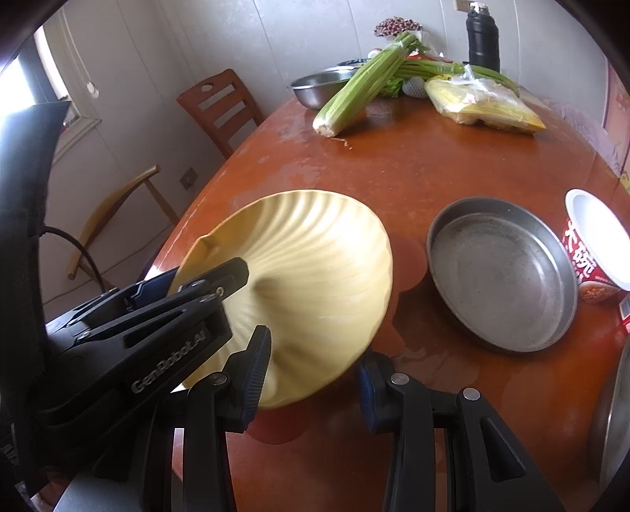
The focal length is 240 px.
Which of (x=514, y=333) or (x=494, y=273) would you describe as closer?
(x=514, y=333)

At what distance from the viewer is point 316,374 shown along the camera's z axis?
103 millimetres

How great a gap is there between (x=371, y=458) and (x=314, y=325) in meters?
0.089

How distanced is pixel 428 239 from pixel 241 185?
0.818 feet

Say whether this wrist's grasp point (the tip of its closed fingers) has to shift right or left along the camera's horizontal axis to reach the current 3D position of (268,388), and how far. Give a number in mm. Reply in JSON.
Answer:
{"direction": "left", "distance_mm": 21}

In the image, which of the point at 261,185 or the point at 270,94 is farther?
the point at 270,94

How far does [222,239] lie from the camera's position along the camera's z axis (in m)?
0.178

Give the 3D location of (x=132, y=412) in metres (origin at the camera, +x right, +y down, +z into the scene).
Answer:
(-0.051, 0.041, 0.047)

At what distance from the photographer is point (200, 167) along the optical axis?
1.108 metres

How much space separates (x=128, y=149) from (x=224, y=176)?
2.552 ft

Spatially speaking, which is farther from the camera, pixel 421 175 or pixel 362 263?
pixel 421 175

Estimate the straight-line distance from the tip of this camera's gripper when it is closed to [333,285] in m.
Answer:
0.031

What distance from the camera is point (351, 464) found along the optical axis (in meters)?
0.107

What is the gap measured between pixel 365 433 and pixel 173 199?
116.6 cm

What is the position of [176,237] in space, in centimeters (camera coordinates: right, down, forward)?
(-17.2, -4.1, 27.8)

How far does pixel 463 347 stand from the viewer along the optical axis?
0.424 ft

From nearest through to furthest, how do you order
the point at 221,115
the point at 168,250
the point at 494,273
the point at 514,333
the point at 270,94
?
the point at 514,333 < the point at 494,273 < the point at 168,250 < the point at 221,115 < the point at 270,94

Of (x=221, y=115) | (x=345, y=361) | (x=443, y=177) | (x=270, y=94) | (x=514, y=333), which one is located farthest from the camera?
(x=270, y=94)

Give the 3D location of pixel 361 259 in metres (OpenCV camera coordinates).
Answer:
(0.028, -0.005, 0.132)

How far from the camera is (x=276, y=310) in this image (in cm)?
14.3

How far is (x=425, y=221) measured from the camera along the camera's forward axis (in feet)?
0.639

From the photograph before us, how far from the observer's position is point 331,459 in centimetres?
11.2

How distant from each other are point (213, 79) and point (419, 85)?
36.94 inches

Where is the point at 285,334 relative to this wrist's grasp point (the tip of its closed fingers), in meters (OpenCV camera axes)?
(-0.015, -0.001, 0.001)

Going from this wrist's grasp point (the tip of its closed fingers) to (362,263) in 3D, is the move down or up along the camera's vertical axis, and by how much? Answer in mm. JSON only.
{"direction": "up", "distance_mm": 40}

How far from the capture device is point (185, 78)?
0.846 meters

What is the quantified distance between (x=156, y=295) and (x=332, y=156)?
0.260 m
